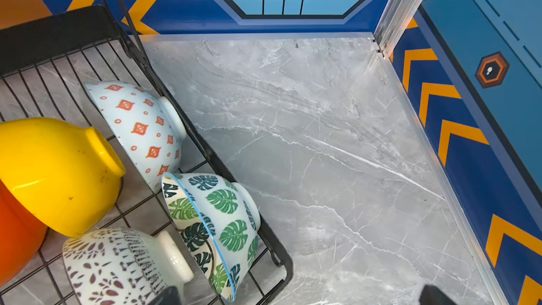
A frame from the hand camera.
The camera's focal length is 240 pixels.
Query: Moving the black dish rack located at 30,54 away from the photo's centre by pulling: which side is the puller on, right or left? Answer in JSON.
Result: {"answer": "left"}
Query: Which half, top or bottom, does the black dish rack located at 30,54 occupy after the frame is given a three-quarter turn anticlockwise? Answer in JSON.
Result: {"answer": "top"}
